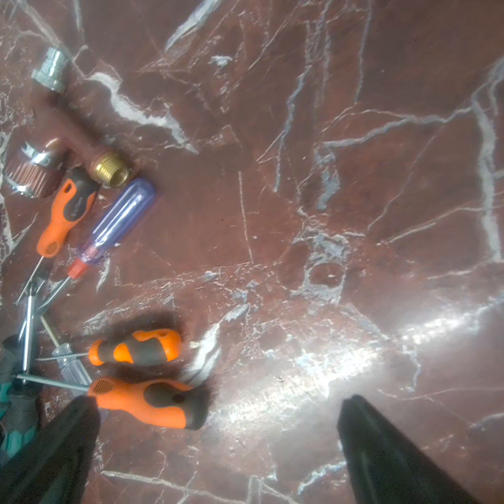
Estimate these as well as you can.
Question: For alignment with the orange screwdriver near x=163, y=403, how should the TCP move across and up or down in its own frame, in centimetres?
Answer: 4.1 centimetres to the left; 10.2 centimetres down.

